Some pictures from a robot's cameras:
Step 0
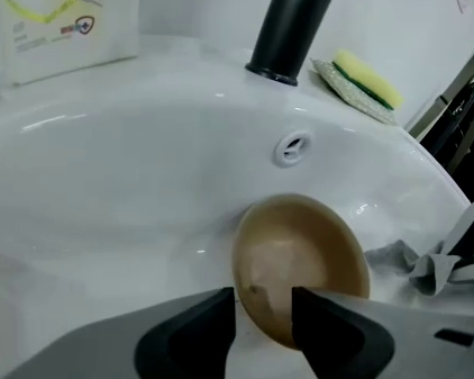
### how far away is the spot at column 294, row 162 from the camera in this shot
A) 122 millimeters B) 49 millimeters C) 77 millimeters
A) 122 millimeters

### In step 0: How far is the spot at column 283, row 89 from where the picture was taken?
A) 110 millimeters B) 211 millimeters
A) 110 millimeters

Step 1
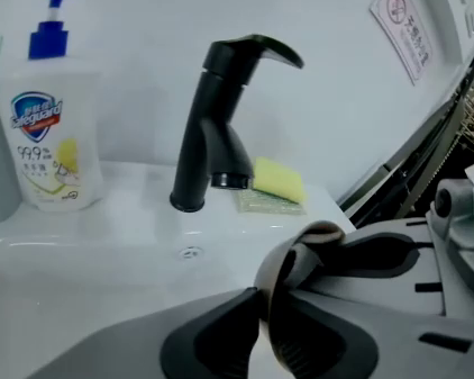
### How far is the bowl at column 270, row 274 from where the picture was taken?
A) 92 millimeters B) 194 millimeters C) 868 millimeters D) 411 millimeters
A) 92 millimeters

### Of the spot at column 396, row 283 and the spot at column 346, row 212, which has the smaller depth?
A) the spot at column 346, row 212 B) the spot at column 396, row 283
B) the spot at column 396, row 283

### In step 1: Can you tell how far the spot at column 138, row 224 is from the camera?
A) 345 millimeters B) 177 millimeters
B) 177 millimeters

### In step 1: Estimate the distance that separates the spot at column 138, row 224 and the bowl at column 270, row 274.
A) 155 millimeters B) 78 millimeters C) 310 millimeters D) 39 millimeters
A) 155 millimeters

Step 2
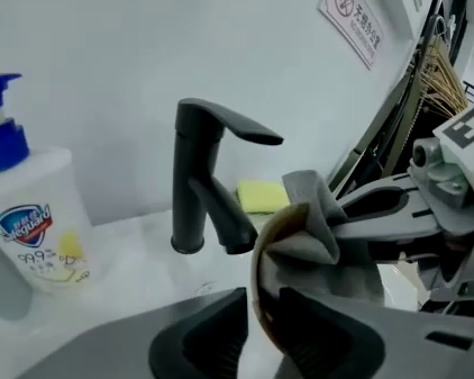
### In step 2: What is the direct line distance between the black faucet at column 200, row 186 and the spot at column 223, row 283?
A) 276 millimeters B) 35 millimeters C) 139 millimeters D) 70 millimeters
C) 139 millimeters

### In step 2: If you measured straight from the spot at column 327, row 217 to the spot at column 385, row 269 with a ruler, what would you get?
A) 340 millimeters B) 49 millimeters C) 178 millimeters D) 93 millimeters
A) 340 millimeters

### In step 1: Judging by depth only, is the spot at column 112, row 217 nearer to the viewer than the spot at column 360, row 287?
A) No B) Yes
A) No

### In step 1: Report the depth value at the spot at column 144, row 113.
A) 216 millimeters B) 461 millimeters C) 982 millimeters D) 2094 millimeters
A) 216 millimeters

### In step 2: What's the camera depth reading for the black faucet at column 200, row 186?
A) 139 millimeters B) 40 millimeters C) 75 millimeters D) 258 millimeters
A) 139 millimeters

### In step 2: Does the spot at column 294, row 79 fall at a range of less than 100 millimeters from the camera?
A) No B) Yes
A) No

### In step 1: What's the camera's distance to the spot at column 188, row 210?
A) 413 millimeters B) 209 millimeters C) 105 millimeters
B) 209 millimeters

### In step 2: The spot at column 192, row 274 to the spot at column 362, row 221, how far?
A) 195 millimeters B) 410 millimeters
A) 195 millimeters

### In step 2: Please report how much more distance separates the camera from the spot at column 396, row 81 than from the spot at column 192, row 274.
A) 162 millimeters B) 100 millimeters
A) 162 millimeters

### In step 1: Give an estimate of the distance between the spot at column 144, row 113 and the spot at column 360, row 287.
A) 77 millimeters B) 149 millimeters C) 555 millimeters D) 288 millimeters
D) 288 millimeters

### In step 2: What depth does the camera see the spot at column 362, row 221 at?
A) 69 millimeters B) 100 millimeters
B) 100 millimeters

